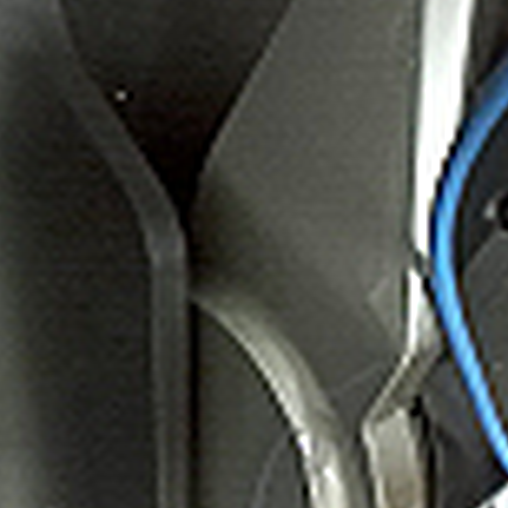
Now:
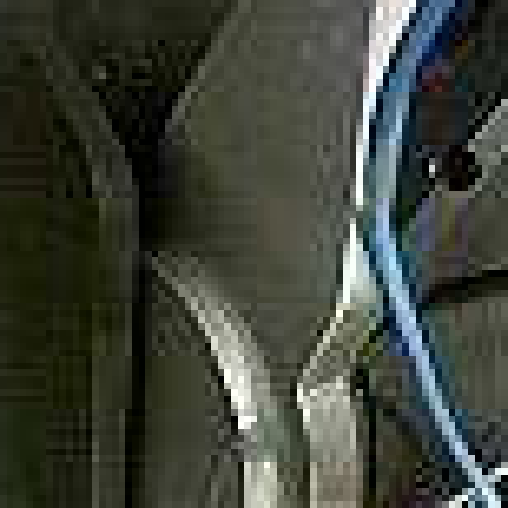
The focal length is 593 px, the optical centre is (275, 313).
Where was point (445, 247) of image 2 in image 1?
[502, 281]
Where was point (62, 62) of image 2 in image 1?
[96, 106]
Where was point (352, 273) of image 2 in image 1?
[416, 324]
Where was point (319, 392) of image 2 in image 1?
[384, 426]
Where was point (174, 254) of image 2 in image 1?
[223, 293]
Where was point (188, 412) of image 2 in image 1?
[249, 445]
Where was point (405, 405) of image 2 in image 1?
[460, 424]
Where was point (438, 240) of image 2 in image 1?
[497, 278]
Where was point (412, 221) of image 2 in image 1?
[471, 262]
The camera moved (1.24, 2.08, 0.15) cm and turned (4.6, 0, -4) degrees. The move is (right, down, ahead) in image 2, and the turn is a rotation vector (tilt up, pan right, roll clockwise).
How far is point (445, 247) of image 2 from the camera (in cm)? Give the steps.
Same point in image 1: (502, 281)
Lens distortion: small
Corrected for the turn = (502, 281) rotated by (-4.6, 0, 4) degrees = (502, 345)
Disparity in y = 345 - 247 = 98 px
Pixels from centre = 345 - 313 = 32 px
Depth = (focal length * move down - pixels from centre * move ahead) / disparity = (593 * 2.08 - 32 * 0.15) / 98 = (1233.44 - 4.8) / 98 = 1228.64 / 98 = 12.5 cm
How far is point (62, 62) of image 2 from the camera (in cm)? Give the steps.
Same point in image 1: (96, 106)
Lens distortion: small
Corrected for the turn = (96, 106) rotated by (-4.6, 0, 4) degrees = (113, 146)
Disparity in y = 146 - 62 = 84 px
Pixels from centre = 146 - 313 = -167 px
Depth = (focal length * move down - pixels from centre * move ahead) / disparity = (593 * 2.08 - (-167) * 0.15) / 84 = (1233.44 - (-25.05)) / 84 = 1258.49 / 84 = 15.0 cm
